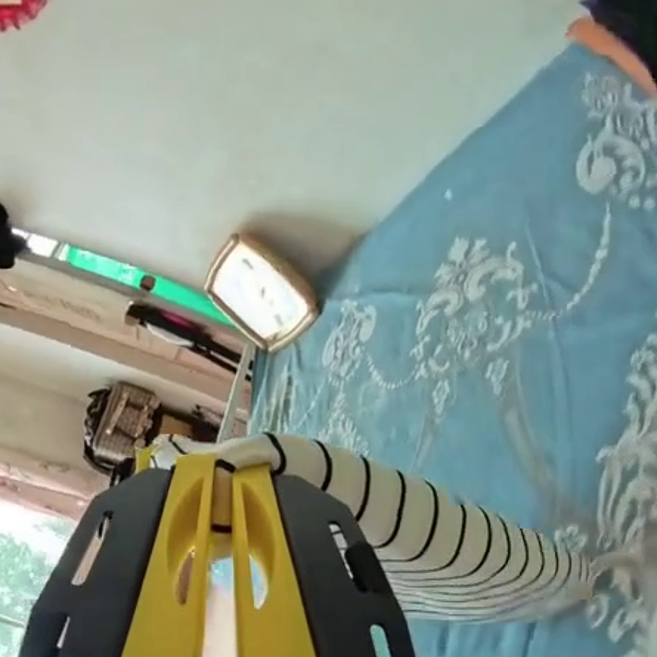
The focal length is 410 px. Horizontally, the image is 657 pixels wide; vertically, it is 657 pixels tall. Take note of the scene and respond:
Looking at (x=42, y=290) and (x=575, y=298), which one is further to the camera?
(x=42, y=290)

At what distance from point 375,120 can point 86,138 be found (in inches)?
35.78

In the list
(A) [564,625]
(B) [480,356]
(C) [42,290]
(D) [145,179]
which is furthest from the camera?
(C) [42,290]

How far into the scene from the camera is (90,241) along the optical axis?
169.9 cm

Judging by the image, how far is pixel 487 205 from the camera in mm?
916

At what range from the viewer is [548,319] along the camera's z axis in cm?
65.1

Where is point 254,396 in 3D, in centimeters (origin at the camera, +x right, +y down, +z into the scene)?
(-32.4, 29.2, 180.0)

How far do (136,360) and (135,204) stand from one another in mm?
1637

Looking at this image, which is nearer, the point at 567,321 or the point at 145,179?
the point at 567,321

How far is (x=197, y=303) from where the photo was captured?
195.2 cm

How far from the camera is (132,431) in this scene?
2857 millimetres

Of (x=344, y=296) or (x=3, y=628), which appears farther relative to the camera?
(x=3, y=628)

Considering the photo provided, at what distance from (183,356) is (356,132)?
2.000 meters

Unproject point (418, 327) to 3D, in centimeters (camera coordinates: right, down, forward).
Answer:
(20.6, -1.0, 97.6)

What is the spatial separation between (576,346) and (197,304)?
66.49 inches

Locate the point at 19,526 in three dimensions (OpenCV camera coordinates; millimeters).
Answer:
(-2964, 1750, 2901)

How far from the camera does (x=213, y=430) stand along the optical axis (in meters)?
3.259

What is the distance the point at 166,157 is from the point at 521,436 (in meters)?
1.297

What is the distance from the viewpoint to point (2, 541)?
2756 mm

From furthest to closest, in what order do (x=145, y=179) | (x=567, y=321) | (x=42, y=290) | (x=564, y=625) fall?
(x=42, y=290)
(x=145, y=179)
(x=567, y=321)
(x=564, y=625)

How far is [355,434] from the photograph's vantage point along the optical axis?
3.300ft

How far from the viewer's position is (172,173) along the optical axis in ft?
4.478

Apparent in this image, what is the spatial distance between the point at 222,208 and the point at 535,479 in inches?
52.14
